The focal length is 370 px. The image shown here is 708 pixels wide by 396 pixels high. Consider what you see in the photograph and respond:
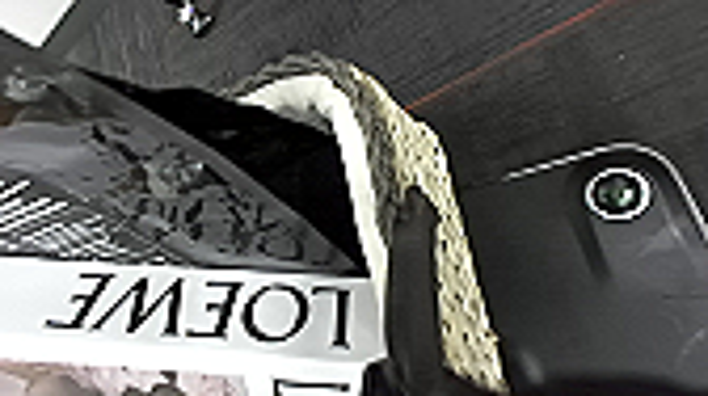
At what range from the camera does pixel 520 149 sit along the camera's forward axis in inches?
27.27

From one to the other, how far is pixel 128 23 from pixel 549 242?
61.68 inches

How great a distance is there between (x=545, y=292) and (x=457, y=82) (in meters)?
0.484

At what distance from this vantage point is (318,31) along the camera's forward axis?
3.044 feet

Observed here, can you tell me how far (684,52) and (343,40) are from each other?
644 mm

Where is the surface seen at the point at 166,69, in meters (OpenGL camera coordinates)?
(-0.600, 0.446, -1.240)

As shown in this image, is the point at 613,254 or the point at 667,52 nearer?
the point at 613,254

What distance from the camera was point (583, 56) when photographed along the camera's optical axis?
0.642 metres

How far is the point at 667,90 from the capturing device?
58.4cm

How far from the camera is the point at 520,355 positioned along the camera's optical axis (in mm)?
421

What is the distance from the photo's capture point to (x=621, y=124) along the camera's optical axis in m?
0.614

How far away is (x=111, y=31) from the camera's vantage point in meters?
1.415

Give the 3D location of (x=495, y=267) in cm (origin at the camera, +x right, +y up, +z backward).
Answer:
(18.6, -8.1, -45.0)

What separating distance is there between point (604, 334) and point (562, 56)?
19.72 inches

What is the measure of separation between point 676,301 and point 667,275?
0.080ft

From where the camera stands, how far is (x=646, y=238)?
374 mm

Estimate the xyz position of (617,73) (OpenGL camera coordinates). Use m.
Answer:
(0.463, 0.216, -0.617)

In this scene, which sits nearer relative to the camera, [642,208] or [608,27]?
[642,208]

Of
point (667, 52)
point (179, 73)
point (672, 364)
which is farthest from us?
point (179, 73)

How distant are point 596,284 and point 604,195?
0.095 meters

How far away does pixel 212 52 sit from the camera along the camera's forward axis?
112.5 centimetres

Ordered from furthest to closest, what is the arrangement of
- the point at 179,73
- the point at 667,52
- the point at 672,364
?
1. the point at 179,73
2. the point at 667,52
3. the point at 672,364

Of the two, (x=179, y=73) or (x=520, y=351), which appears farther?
(x=179, y=73)
